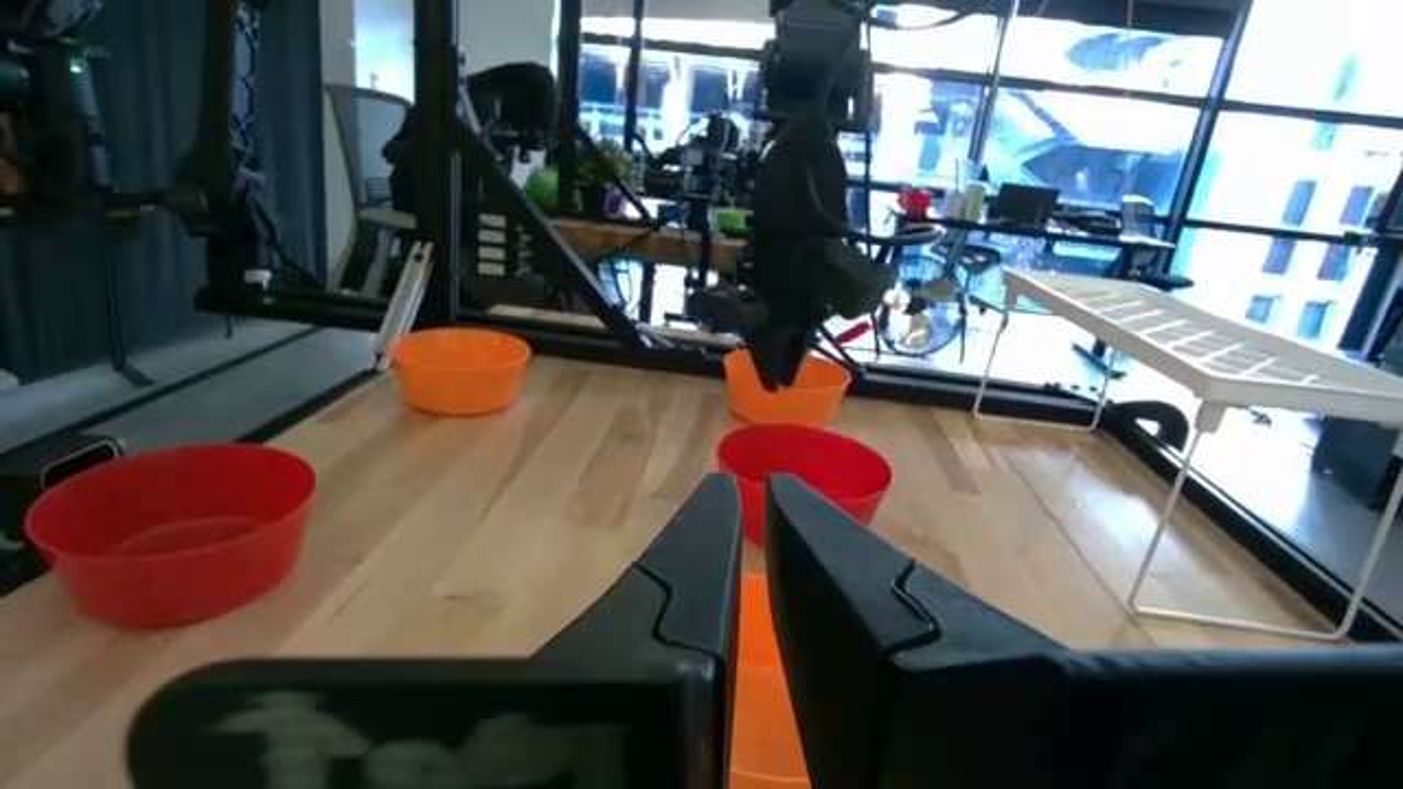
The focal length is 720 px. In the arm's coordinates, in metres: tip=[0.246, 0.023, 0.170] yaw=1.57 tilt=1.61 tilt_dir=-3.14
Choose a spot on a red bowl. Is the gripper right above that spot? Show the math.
Red bowl: at (167, 533)
Where the gripper would land: below the picture
Offset right in the picture ≈ -0.294 m
Offset up in the picture ≈ 0.247 m
Picture right, in the arm's axes = (cos(yaw), sin(yaw)) = (cos(1.57), sin(1.57)) = (0.001, 1.000)
Picture up, in the arm's axes = (-sin(yaw), cos(yaw)) = (-1.000, 0.001)
Move = offset right * picture right + offset up * picture up = -0.294 * (0.001, 1.000) + 0.247 * (-1.000, 0.001) = (-0.247, -0.294) m
Goal = tip + move = (0.246, 0.023) + (-0.247, -0.294) = (-0.001, -0.271) m
Distance to move = sqrt((-0.247)^2 + (-0.294)^2) = 0.384 m
Lined up (within 0.02 m)? 0.384 >= 0.02, so no
